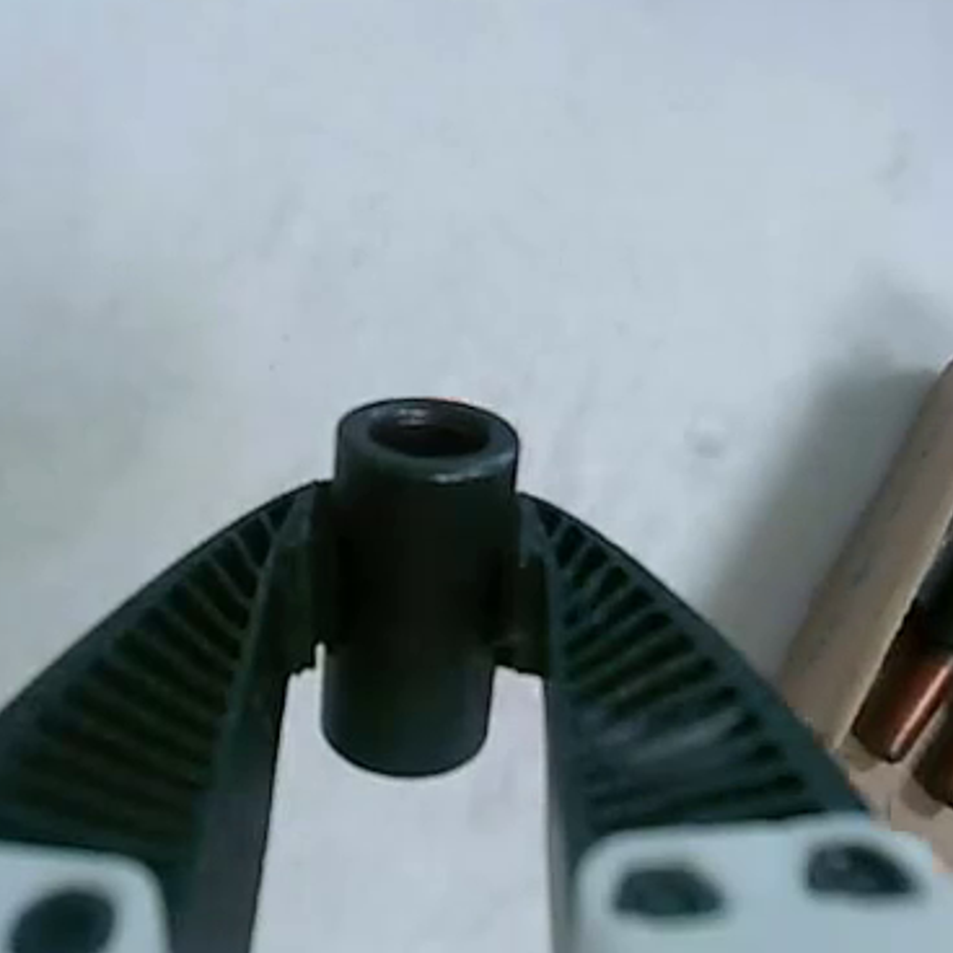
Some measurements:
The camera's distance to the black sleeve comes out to thirteen centimetres.
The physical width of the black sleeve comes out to two centimetres.
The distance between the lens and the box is twenty-nine centimetres.
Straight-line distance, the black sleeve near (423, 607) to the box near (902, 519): twenty centimetres.
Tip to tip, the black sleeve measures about four centimetres.
